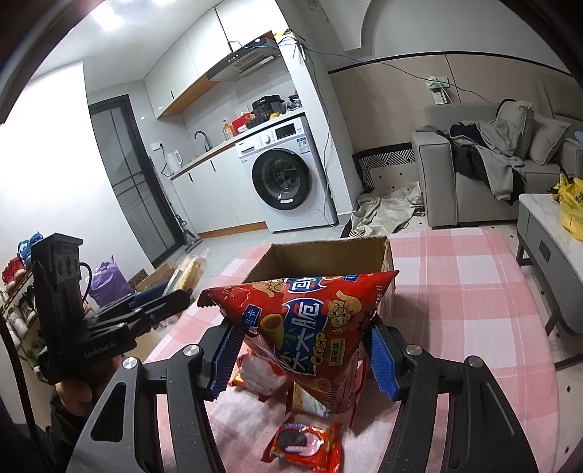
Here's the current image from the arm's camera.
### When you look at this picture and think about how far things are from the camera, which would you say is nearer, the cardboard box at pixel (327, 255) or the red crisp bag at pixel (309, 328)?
red crisp bag

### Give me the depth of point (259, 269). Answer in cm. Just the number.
39.5

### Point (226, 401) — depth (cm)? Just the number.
28.4

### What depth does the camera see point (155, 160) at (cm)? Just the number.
249.4

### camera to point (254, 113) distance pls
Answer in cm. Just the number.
235.1

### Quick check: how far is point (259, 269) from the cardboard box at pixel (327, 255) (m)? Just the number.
0.123

